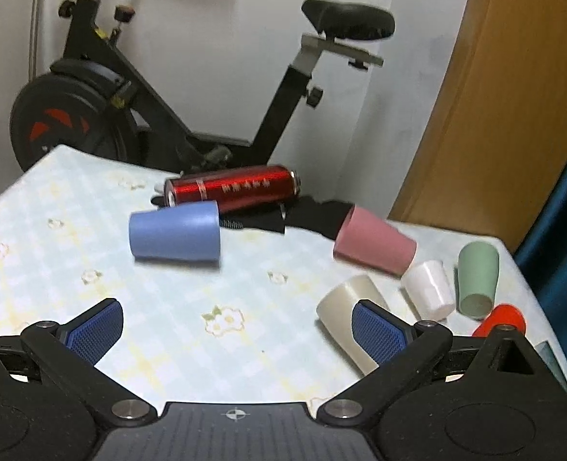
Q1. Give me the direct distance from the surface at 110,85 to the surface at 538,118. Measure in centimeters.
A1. ~95.8 centimeters

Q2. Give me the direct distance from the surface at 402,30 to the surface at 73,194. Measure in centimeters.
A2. ~85.4 centimeters

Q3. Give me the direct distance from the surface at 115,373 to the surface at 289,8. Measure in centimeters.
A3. ~103.6 centimeters

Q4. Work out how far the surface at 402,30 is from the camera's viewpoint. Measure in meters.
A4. Depth: 0.804 meters.

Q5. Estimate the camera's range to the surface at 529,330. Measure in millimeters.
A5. The depth is 461 millimeters.

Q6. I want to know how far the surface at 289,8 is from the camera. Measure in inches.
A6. It's about 36.7 inches away.

